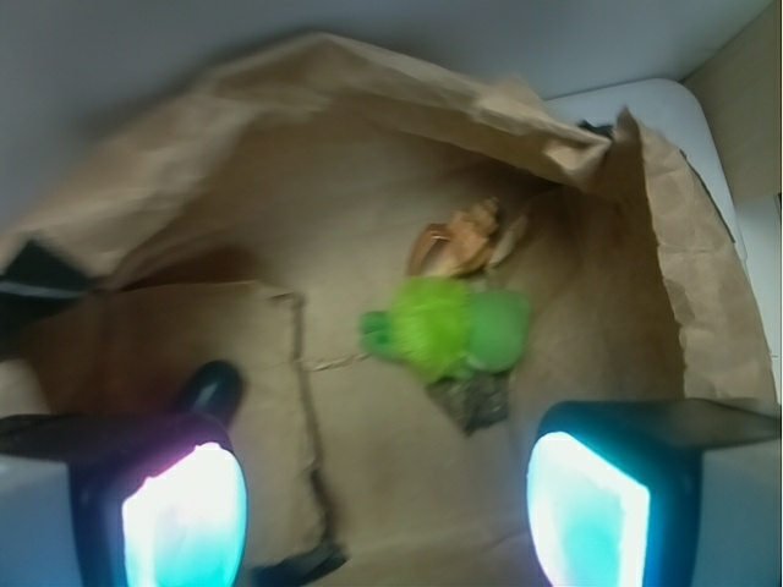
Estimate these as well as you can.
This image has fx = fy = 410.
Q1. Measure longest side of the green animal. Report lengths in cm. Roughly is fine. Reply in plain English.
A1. The estimate for the length of the green animal is 7 cm.

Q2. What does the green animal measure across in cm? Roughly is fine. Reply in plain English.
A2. The breadth of the green animal is about 4 cm.

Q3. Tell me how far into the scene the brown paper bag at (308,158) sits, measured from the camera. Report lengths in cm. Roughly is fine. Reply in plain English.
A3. The scene depth at the brown paper bag at (308,158) is 18 cm.

